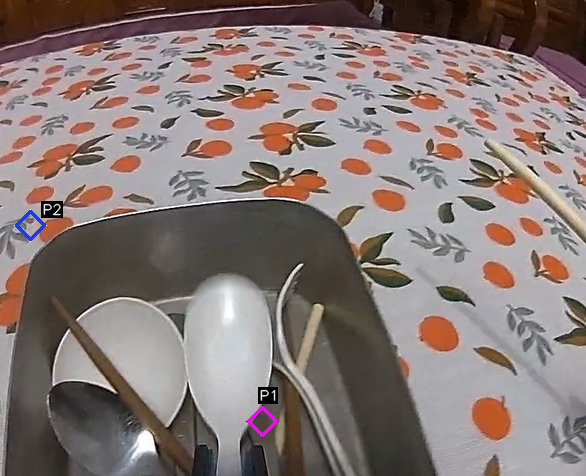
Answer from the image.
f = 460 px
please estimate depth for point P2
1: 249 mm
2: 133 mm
1
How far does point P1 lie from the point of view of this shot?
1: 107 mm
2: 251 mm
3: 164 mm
3
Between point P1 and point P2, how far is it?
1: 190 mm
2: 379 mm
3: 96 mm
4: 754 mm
1
